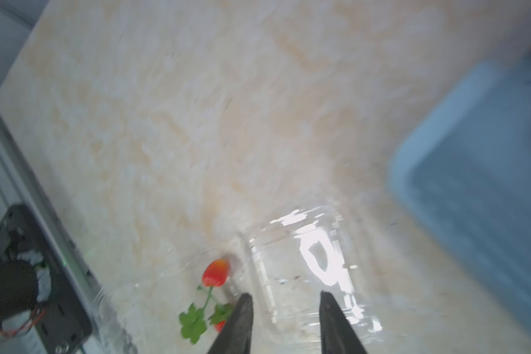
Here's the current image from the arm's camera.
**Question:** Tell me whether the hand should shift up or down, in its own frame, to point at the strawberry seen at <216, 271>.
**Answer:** down

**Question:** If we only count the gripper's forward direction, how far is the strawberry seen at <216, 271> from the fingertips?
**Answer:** 7.1 cm

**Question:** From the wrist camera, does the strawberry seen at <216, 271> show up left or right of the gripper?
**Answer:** left

